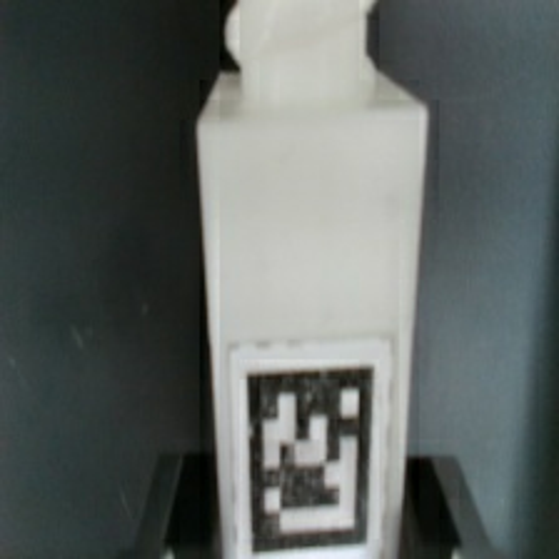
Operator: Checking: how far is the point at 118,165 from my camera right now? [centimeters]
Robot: Approximately 8.1 centimeters.
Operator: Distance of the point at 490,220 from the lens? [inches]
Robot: About 3.5 inches from the camera.
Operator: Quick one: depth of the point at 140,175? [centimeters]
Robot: I'd say 8.2 centimeters.
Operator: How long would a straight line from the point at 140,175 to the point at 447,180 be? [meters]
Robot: I get 0.065 meters.
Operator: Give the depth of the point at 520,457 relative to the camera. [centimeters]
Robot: Its depth is about 10.2 centimeters.
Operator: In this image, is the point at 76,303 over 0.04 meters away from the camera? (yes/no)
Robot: Yes.
